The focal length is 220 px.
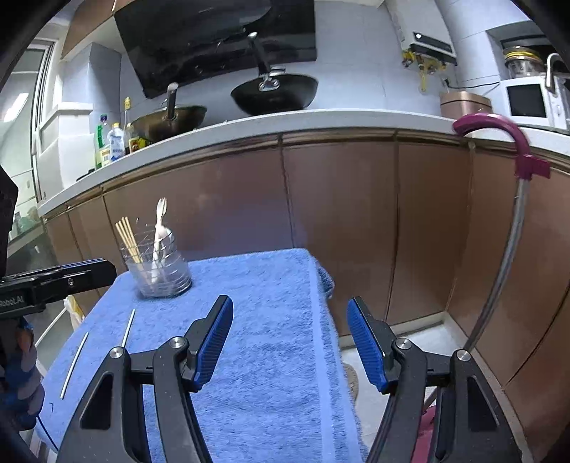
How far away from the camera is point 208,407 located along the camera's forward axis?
20.1cm

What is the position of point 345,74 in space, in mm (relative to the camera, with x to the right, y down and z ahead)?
(276, -843, 841)

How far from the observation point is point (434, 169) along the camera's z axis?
1.647 ft

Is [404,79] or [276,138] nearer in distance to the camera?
[276,138]

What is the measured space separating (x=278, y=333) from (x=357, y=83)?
45.14 inches

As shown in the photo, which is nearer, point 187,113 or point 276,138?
point 276,138

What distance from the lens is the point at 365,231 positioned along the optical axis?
1.882 feet

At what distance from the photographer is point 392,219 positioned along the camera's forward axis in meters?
0.562

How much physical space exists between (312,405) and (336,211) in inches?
17.64

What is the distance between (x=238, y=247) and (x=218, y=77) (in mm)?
903

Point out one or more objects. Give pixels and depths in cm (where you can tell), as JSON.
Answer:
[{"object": "magenta handle", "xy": [521, 140]}, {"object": "wire utensil holder", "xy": [160, 267]}, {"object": "blue towel", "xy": [270, 320], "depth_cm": 34.6}, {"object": "white fork", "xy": [159, 228], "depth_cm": 38.6}]

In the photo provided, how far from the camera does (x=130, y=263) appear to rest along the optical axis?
1.304 feet

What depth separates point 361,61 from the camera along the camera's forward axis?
2.630 ft

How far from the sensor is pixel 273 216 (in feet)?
1.796

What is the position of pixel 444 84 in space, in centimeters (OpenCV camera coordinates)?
(93.3, -95.3, 80.8)

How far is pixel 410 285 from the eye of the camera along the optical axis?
2.150 feet

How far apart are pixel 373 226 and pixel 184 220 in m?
0.509

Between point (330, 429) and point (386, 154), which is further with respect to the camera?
point (386, 154)
